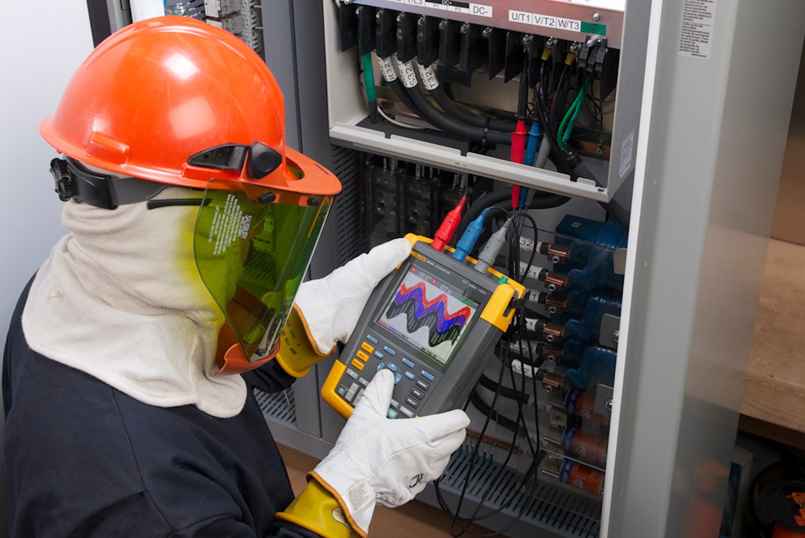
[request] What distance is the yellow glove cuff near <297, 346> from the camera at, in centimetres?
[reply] About 164.3 cm.
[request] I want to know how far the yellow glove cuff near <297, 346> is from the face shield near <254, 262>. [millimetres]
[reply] It comes to 347 mm.
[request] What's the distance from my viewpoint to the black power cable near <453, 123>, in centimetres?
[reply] Its depth is about 169.6 cm.
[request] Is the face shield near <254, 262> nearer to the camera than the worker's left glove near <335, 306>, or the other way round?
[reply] The face shield is closer to the camera.
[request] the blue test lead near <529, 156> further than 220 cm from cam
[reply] No
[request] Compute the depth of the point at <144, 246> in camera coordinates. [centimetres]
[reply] Its depth is about 124.0 cm.
